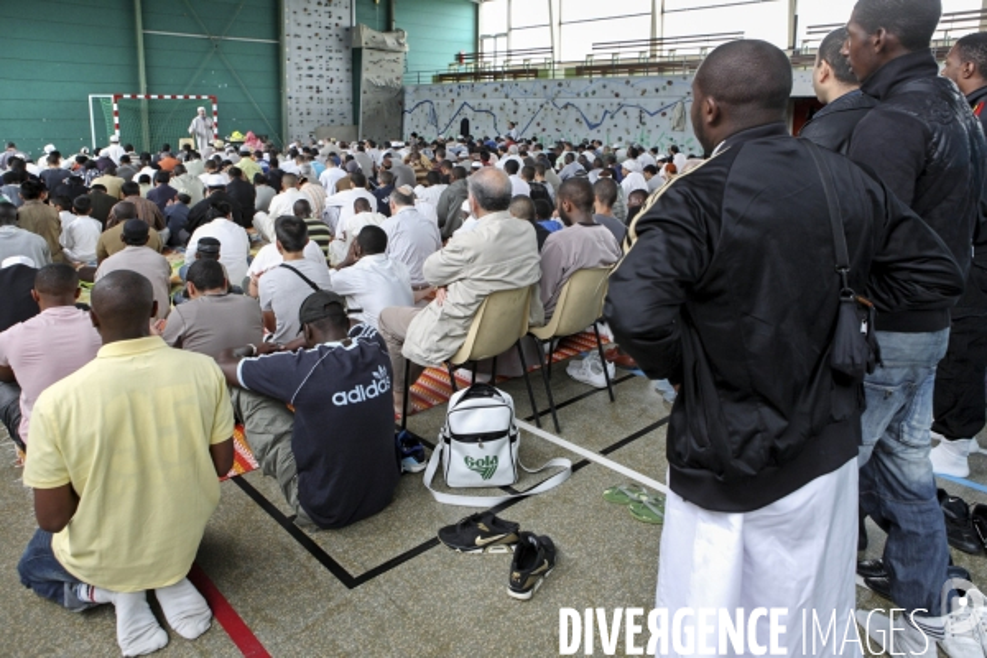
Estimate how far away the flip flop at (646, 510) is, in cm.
298.4
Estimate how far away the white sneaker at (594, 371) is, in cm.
461.7
